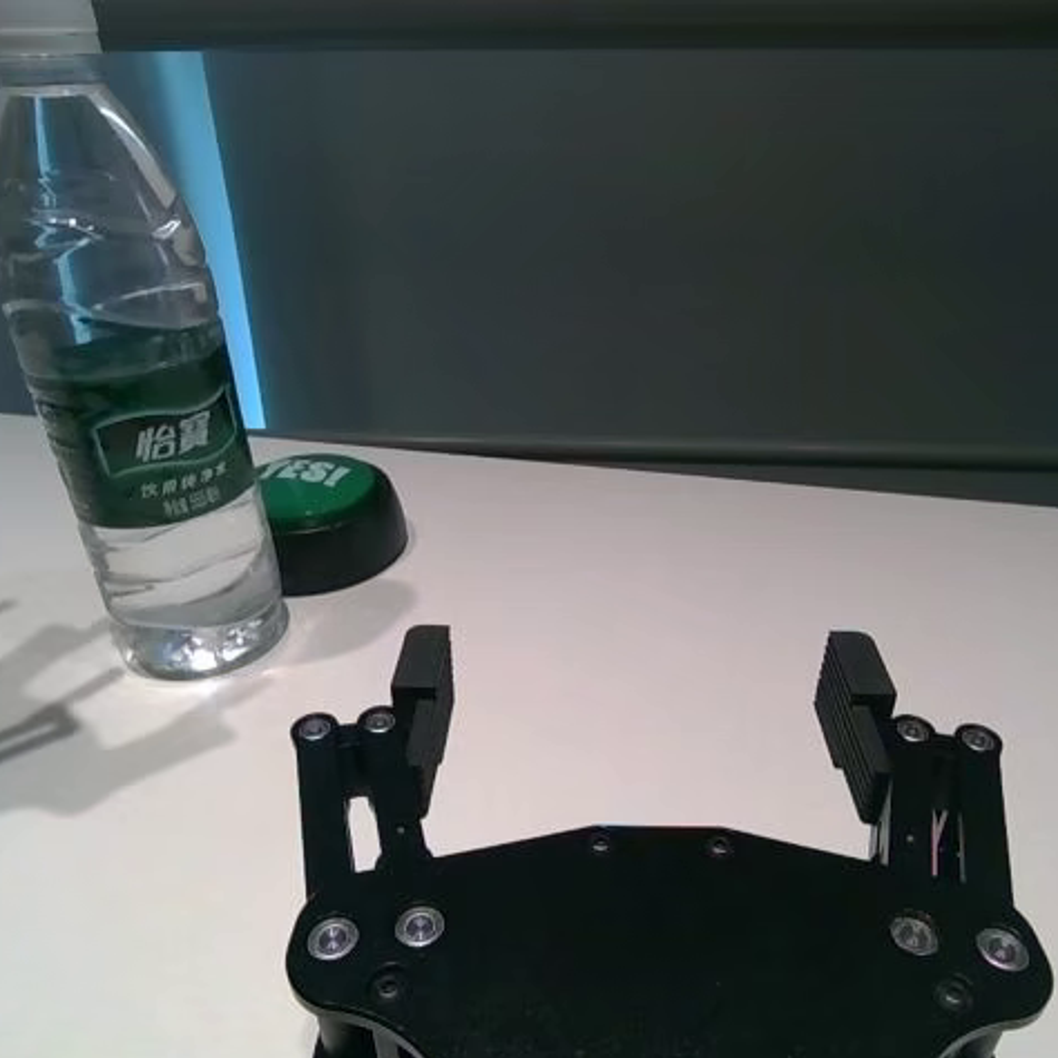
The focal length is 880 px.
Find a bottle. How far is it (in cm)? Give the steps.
Pixel: (90, 233)
Opposite edges: (21, 359), (215, 298)
Size in pixels = sqrt((215 - 21)**2 + (359 - 298)**2) = 203 px
Actual size ~ 6.3 cm
Distance from the camera = focal length * actual size / size in pixels = 880 * 6.3 / 203 = 27.3 cm
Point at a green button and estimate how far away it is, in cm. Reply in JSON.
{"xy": [309, 489], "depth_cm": 39.6}
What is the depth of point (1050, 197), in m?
0.851
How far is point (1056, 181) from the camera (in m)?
0.844
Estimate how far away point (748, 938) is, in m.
0.103
